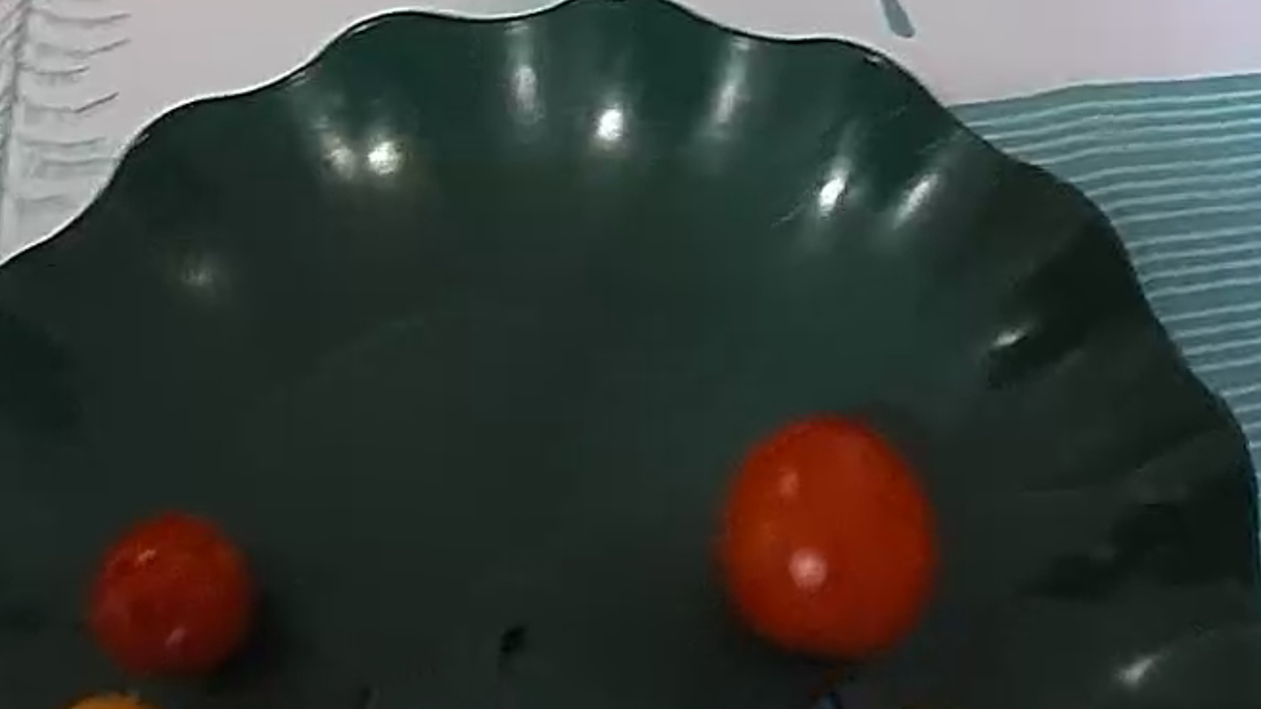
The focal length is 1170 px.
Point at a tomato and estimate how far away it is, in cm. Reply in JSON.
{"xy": [821, 524], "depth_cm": 16.6}
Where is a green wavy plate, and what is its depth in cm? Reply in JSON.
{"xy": [458, 307], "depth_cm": 21.0}
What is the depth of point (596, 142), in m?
0.21
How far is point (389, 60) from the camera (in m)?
0.21
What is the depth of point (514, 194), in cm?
21.4
